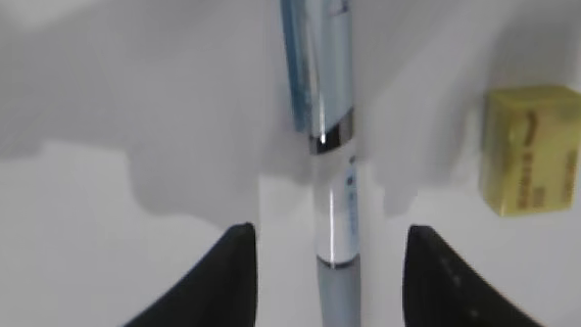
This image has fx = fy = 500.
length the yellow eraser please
1.3 inches or so.
